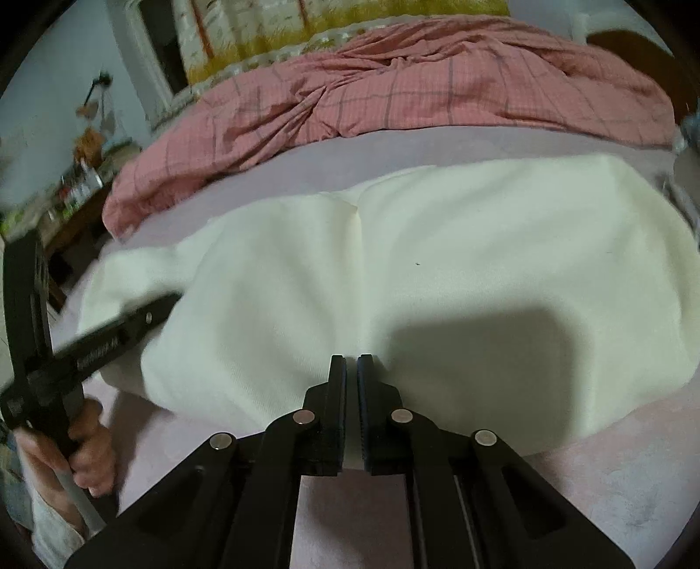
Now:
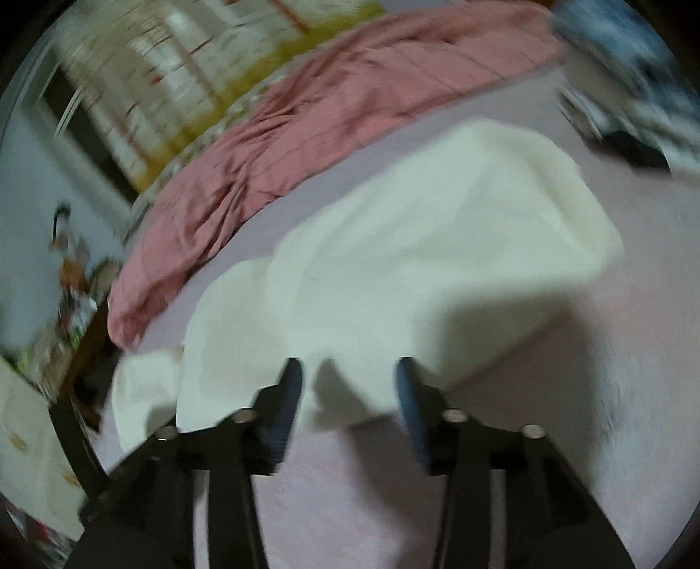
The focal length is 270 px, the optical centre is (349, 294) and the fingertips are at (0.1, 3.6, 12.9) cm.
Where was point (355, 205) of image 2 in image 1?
[479, 182]
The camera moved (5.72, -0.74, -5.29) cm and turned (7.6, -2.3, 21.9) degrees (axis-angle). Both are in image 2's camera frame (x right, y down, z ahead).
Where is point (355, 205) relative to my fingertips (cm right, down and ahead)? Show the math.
In image 1: (479, 182)
Lens distortion: too large to triangulate
Depth ≈ 20.3 cm
Right of the camera ≈ 0.5 cm
Down from the camera ≈ -7.0 cm
Offset = (right, down, depth) - fingertips = (0.5, -7.0, 20.3) - (0.1, 3.6, 12.9) = (0.4, -10.6, 7.4) cm
Would the fingertips close on that exact spot? no
